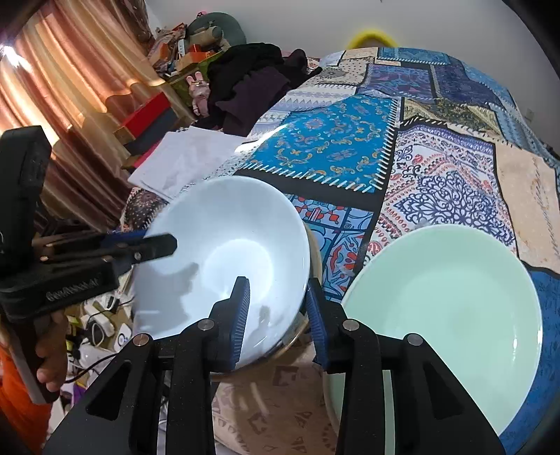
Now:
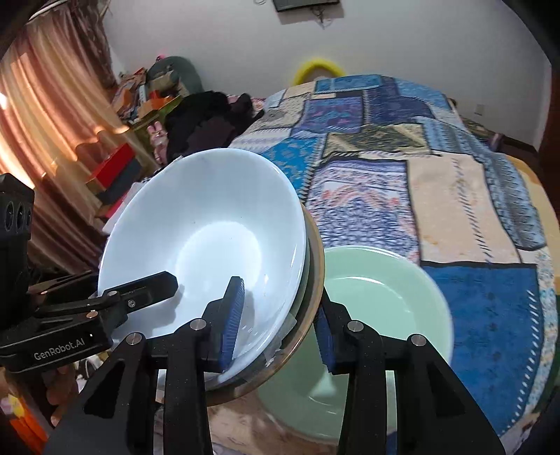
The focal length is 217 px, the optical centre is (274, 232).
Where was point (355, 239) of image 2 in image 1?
[460, 219]
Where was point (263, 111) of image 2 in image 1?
[320, 68]
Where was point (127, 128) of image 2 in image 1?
[163, 81]
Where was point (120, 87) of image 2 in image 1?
[157, 41]
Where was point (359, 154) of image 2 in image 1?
[446, 124]
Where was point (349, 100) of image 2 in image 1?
[416, 72]
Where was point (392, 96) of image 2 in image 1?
[461, 77]
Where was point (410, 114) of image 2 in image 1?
[482, 99]
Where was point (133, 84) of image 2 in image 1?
[171, 38]
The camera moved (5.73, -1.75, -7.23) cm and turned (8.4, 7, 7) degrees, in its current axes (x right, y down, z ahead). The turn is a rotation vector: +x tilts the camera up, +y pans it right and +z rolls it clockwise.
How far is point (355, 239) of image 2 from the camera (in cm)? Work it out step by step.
Same point in image 1: (460, 219)
Lens distortion: too large to triangulate
Depth by eye ≈ 23.7 cm
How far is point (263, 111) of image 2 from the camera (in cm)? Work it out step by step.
Same point in image 1: (320, 68)
Lens distortion: too large to triangulate
Depth by eye ≈ 71.7 cm
